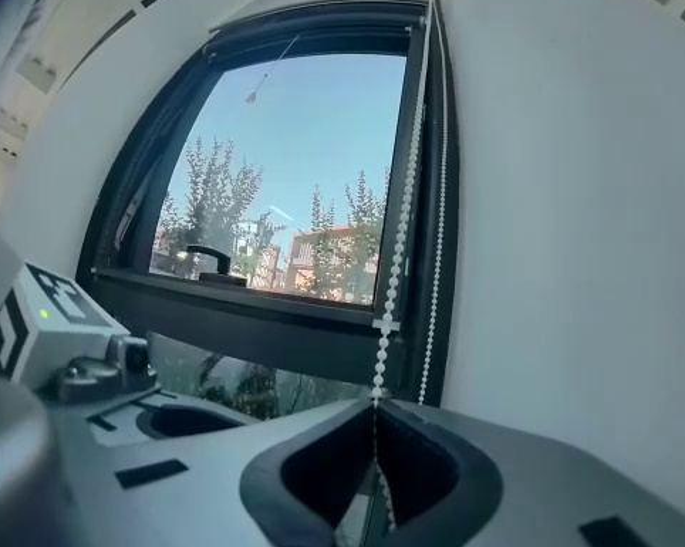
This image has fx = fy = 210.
What's the distance from my viewpoint to point <328, 103>? (Unit: centimetres)
Point <328, 103> sits about 44.5 cm away.
point <320, 233> further than 70 cm from cam
No.
How far does point <378, 189> lie from the point of view of this shot? (Unit: centimetres)
39.1 cm.
How much is the distance from point <257, 239> to point <402, 131>? (Unit: centimetres)
Just about 32.4 cm.
Point <310, 193> closer than 70 cm to the lens?
Yes.
How far is point <402, 131> from me, looking through this camera? (Unit: centimetres)
It's about 29.8 cm away.
Check whether the distance from the camera to point <257, 239> exceeds 60 cm.
No.
